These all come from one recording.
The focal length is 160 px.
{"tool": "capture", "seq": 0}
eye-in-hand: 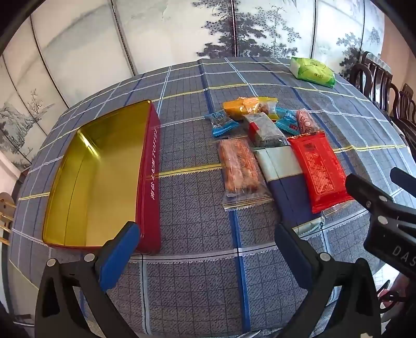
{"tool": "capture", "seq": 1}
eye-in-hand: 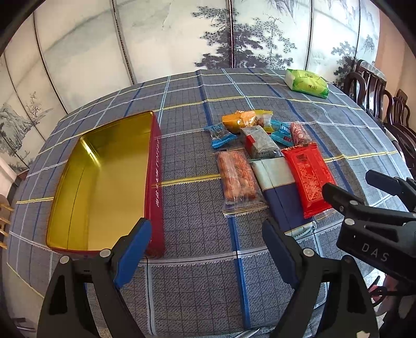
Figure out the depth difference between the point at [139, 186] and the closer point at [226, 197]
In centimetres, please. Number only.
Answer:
3.9
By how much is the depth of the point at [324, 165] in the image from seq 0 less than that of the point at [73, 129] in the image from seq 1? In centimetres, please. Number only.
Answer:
23.3
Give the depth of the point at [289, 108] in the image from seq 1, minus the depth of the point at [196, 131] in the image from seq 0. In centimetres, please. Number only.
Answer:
7.3
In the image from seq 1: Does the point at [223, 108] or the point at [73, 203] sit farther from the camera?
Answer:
point at [223, 108]
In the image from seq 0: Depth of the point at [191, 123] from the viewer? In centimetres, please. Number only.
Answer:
26.4
